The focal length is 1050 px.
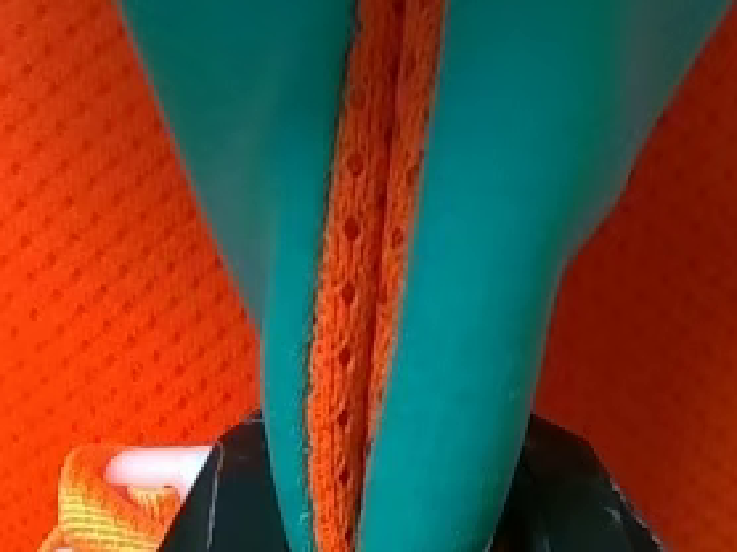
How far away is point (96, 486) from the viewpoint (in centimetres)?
13.2

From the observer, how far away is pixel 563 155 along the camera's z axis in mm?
76

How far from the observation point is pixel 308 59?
0.254ft

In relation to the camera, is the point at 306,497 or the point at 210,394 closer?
the point at 306,497

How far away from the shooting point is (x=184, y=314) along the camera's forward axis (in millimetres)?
130

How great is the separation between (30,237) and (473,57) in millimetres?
77

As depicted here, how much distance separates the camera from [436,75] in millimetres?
74

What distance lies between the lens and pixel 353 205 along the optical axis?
0.259 feet

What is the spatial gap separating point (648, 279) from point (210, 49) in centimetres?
6.0

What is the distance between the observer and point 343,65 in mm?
76

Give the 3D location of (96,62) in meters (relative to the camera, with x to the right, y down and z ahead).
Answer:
(-0.031, -0.024, 0.120)

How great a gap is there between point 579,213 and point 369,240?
16 millimetres

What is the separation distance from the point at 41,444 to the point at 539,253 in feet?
0.292

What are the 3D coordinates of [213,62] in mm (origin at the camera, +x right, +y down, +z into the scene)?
(-12, -16, 83)

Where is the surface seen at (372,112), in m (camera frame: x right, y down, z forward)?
(0.000, -0.012, 0.076)

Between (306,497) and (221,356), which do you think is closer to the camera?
(306,497)

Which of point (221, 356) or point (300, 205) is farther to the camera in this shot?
point (221, 356)

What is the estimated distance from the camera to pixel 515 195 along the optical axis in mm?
76

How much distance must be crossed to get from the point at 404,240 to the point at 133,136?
0.054 m

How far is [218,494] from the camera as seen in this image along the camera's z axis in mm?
97
